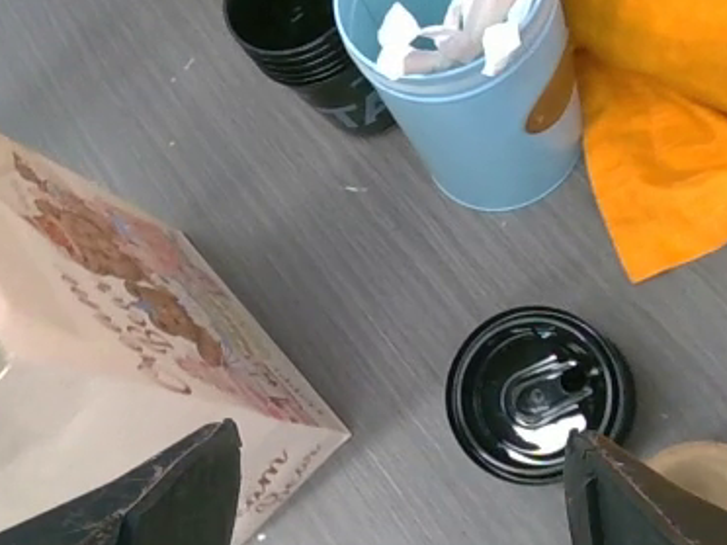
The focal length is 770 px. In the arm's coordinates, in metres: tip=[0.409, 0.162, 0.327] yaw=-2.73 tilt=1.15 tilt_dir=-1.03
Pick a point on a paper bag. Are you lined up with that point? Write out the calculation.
Paper bag: pixel (6, 336)
Spot straight below the gripper: (560, 519)
Error right in the image ≈ -0.148 m
Error up in the image ≈ 0.047 m
Image right, in the arm's axes = (cos(yaw), sin(yaw)) = (cos(-2.73), sin(-2.73)) = (-0.916, -0.400)
Image up, in the arm's axes = (-sin(yaw), cos(yaw)) = (0.400, -0.916)
Move = error right · image right + error up · image up = -0.148 · (-0.916, -0.400) + 0.047 · (0.400, -0.916) = (0.154, 0.016) m
New position = tip + move = (0.409, 0.162) + (0.154, 0.016) = (0.563, 0.178) m
Length of the move = √(0.154² + 0.016²) = 0.155 m
Lined up (within 0.02 m)? 0.155 ≥ 0.02, so no
